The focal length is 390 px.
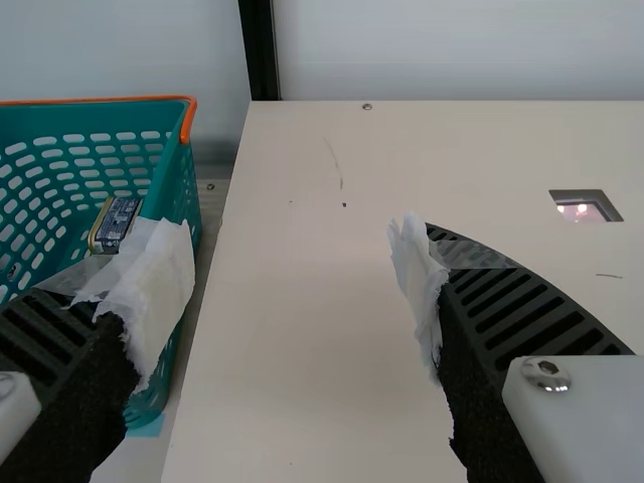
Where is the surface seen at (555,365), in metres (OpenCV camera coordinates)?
(0.041, 0.023, 0.068)

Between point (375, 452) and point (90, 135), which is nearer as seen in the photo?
point (375, 452)

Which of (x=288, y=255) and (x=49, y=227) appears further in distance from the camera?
(x=49, y=227)

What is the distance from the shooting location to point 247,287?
0.361 m

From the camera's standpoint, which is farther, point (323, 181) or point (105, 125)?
point (105, 125)

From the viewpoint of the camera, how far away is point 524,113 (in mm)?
552

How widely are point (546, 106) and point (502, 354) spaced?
60.8 cm

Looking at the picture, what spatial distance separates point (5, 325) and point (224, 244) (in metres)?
0.313

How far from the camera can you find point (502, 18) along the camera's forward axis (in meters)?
0.543

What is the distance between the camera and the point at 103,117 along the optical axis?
20.45 inches

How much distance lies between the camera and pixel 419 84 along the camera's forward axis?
2.015ft

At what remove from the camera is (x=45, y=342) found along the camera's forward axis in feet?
0.268

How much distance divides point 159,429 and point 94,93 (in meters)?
0.521

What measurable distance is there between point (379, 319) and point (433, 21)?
0.439 meters

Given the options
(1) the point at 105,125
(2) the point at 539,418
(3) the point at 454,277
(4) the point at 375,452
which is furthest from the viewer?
(1) the point at 105,125

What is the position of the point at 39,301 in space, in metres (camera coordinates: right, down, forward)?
(-0.065, 0.015, 0.090)

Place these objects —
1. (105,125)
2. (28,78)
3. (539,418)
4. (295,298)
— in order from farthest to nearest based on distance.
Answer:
(28,78) > (105,125) > (295,298) > (539,418)

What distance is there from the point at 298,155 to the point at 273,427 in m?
0.314

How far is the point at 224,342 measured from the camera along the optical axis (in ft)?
1.066

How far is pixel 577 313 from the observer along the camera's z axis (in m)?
0.083

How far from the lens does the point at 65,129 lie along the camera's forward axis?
1.712ft

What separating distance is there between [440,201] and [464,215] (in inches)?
1.20

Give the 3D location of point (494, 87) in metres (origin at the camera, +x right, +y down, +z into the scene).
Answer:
(0.272, -0.234, 0.614)
